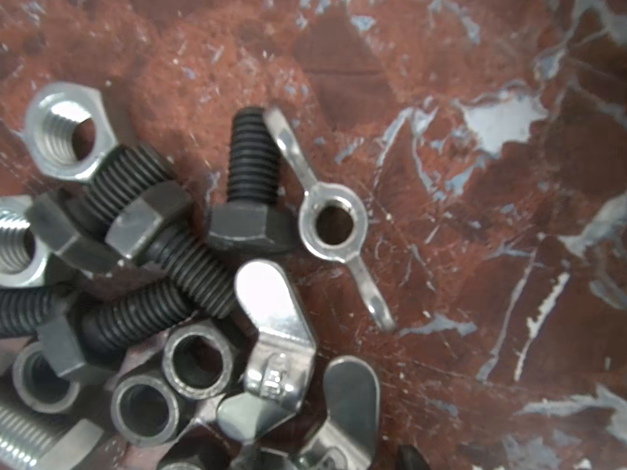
### Which border of the image, right or left, is nearer to the large silver screw at column 66, row 455?
left

### Would swinging the camera left bring the silver nut at column 66, row 104 closer to the middle of the image?
yes

